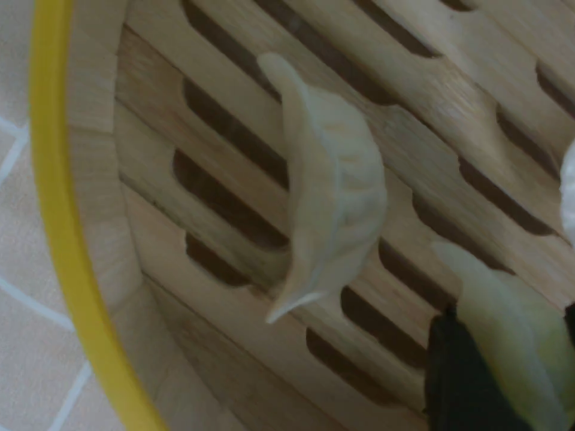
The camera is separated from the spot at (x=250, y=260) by 6.1in.
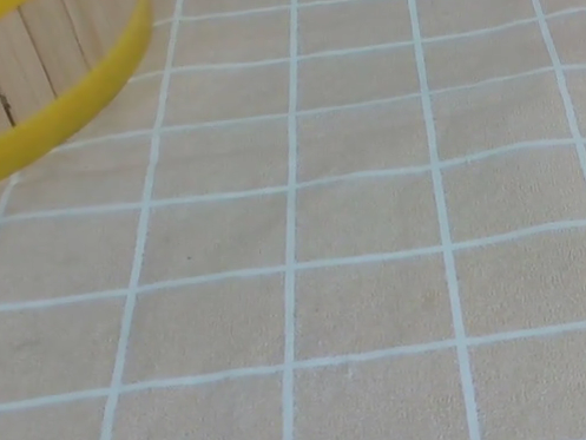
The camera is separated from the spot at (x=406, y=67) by 15.6in.
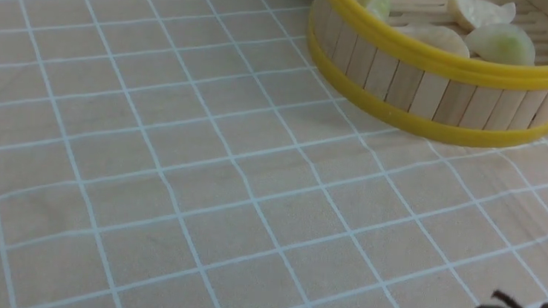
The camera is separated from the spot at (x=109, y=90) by 18.2in.
